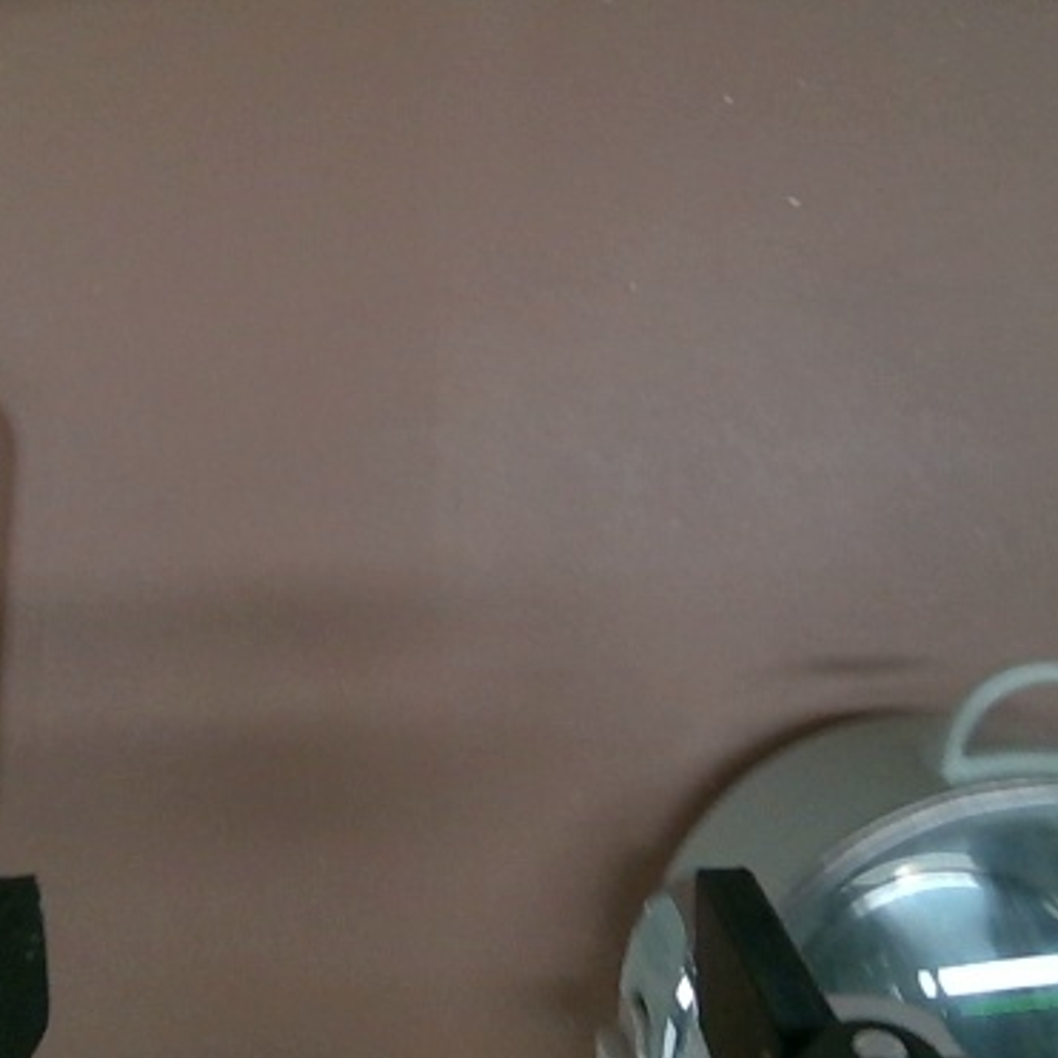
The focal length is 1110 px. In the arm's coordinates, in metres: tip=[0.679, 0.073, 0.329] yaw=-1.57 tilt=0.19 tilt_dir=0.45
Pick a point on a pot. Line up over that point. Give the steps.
Pot: pixel (1008, 942)
Where the gripper would land: (476, 663)
Gap right in the picture ~ 0.212 m
Gap up in the picture ~ -0.108 m
Picture right, in the arm's axes = (cos(yaw), sin(yaw)) = (cos(-1.57), sin(-1.57)) = (0.001, -1.000)
Picture up, in the arm's axes = (-sin(yaw), cos(yaw)) = (1.000, 0.001)
Move = gap right * picture right + gap up * picture up = 0.212 * (0.001, -1.000) + (-0.108) * (1.000, 0.001) = (-0.108, -0.212) m
Target = tip + move = (0.679, 0.073) + (-0.108, -0.212) = (0.571, -0.139) m
Length of the move = sqrt((-0.108)**2 + (-0.212)**2) = 0.238 m
Already lined up (within 0.02 m)? 0.238 >= 0.02, so no
